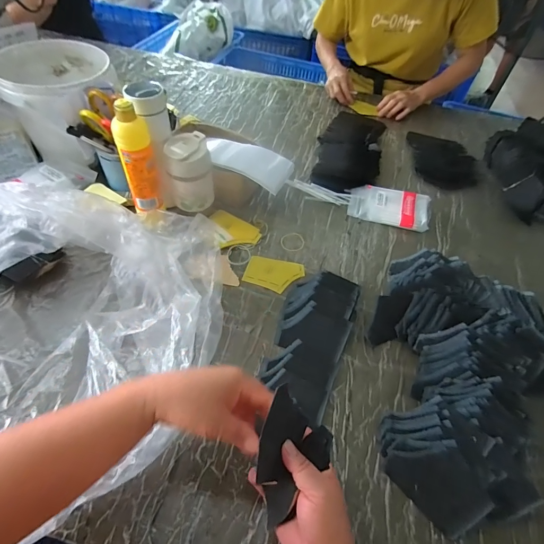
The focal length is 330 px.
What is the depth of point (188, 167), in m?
0.593
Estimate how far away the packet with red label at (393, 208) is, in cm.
73.0
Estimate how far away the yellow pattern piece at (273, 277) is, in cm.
61.4
